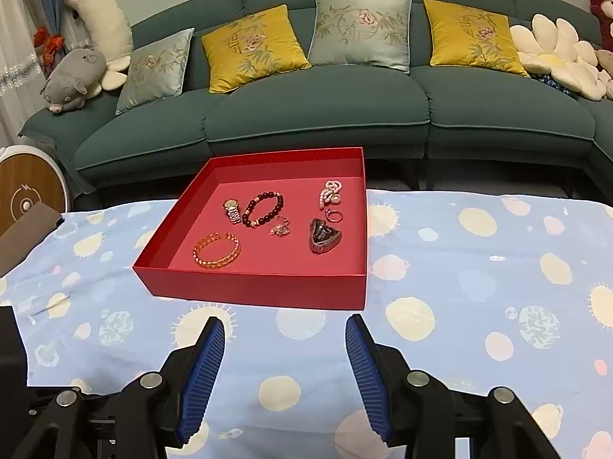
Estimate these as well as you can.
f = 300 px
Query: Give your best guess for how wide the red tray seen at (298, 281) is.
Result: About 251 millimeters
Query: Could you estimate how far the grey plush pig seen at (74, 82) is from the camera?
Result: About 973 millimeters
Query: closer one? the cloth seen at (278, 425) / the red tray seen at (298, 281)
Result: The cloth
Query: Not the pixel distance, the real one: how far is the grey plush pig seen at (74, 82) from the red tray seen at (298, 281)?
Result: About 1407 millimeters
